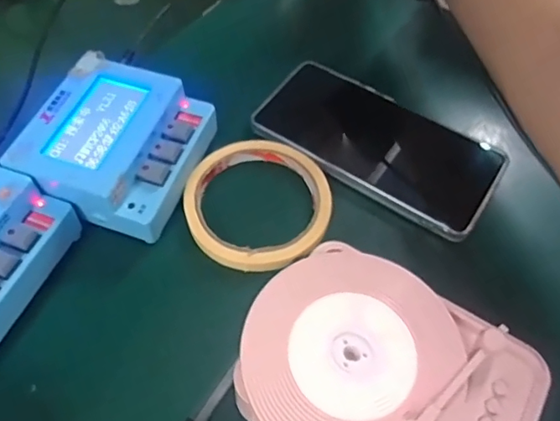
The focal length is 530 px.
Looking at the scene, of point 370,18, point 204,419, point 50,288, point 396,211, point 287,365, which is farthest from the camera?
point 370,18

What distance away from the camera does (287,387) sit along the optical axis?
0.24m

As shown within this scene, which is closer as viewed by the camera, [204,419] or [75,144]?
[204,419]

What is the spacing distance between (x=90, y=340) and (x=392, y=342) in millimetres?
168

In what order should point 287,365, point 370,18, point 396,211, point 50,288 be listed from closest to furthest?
point 287,365 < point 50,288 < point 396,211 < point 370,18

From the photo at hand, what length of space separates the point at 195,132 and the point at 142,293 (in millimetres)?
107

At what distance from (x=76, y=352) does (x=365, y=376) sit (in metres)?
0.16

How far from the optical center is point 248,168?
36.9 centimetres

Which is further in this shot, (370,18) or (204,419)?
(370,18)

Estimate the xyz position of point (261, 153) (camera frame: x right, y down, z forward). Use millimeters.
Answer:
(-13, -40, 364)

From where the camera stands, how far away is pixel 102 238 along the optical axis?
332 millimetres

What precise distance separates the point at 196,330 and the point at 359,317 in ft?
0.35

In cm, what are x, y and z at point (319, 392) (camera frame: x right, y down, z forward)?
(1.8, 8.1, 24.4)

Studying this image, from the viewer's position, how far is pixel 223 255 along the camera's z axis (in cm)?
32.4

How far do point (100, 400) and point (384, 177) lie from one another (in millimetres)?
287

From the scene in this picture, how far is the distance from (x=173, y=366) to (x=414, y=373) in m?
0.14

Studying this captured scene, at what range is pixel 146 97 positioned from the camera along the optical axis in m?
0.34

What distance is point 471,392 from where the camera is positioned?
250 mm

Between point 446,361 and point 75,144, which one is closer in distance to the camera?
point 446,361

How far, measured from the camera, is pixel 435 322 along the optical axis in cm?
26.2

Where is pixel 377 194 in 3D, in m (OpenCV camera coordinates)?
(0.063, -0.010, 0.349)

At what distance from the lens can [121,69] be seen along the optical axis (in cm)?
35.2

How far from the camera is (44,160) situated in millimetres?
312
